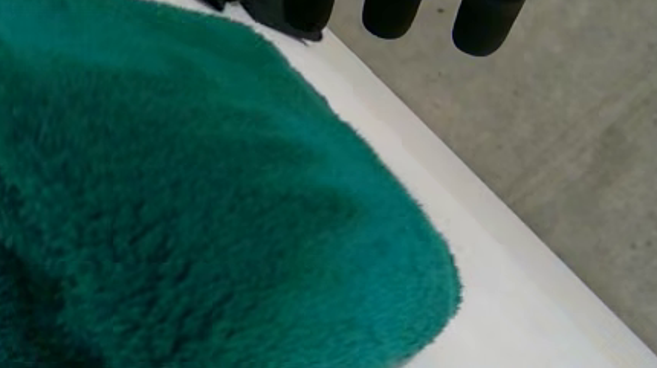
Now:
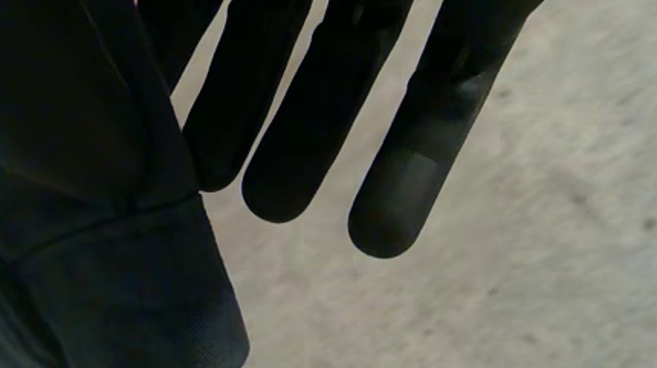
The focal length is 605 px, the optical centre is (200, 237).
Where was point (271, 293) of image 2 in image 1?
out of view
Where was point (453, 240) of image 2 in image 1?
out of view
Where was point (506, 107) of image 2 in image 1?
out of view
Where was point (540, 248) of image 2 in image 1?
out of view
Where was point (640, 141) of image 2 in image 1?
out of view
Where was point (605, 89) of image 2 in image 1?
out of view
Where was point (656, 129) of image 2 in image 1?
out of view
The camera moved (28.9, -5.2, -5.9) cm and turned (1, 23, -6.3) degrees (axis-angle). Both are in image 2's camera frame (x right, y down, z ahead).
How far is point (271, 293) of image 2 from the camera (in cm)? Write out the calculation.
Match in image 1: out of view, so can't triangulate
Depth ≈ 67.9 cm
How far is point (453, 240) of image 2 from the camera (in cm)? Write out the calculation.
Match in image 1: out of view, so can't triangulate
Depth ≈ 62.0 cm
